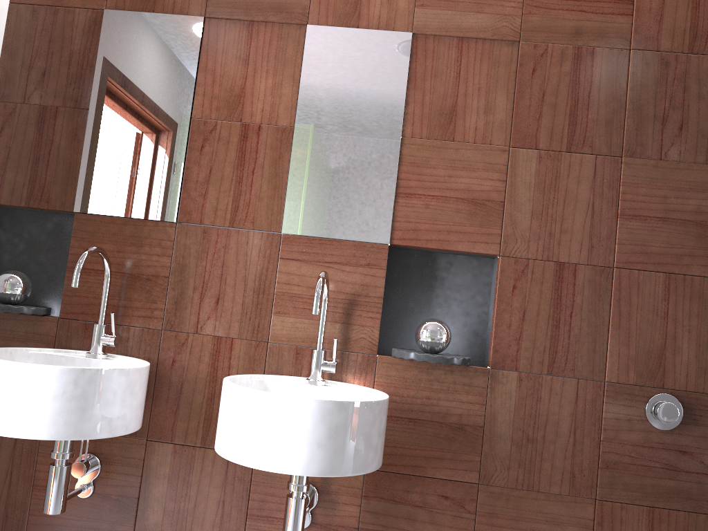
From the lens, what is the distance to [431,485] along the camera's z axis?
1.70 meters

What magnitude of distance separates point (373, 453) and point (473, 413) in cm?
41

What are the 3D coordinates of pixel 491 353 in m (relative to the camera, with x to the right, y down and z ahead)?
(0.39, 0.25, 1.72)

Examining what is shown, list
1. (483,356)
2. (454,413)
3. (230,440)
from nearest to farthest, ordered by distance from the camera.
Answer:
(230,440) < (454,413) < (483,356)

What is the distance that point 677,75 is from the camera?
1752mm

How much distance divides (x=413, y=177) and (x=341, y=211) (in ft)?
0.76

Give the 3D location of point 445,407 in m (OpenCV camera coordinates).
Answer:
(0.26, 0.40, 1.71)

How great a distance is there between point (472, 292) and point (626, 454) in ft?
1.99

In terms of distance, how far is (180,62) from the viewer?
1.86 metres

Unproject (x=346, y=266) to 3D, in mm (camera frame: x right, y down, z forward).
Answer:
(-21, 3, 1770)

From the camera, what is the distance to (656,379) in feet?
5.51

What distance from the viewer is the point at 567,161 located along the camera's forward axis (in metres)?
1.75

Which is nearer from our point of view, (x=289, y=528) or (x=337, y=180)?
(x=289, y=528)

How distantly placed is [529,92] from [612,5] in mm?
352

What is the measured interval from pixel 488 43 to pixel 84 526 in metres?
1.82

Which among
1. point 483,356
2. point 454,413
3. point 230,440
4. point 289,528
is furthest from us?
point 483,356

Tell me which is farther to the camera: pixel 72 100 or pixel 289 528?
pixel 72 100

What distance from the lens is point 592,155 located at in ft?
5.74

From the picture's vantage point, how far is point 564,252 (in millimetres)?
1731

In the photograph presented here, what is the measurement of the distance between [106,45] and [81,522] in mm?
1412

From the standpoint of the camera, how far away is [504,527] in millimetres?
1675

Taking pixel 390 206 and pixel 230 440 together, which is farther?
pixel 390 206

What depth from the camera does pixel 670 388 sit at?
1675 millimetres
